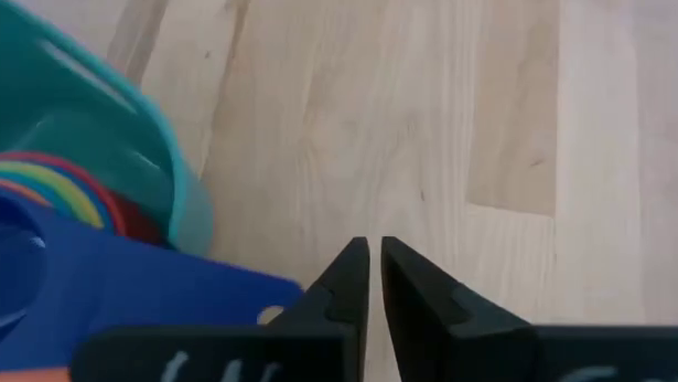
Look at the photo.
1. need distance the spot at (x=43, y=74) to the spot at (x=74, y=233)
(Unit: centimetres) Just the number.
10.5
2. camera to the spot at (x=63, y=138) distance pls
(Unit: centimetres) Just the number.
18.5
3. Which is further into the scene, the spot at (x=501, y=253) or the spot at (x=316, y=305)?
spot at (x=501, y=253)
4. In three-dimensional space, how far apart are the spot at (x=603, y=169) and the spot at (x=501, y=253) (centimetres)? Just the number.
7.6
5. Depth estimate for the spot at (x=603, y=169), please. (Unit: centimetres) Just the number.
19.2
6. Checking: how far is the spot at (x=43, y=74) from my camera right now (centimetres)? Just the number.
16.1
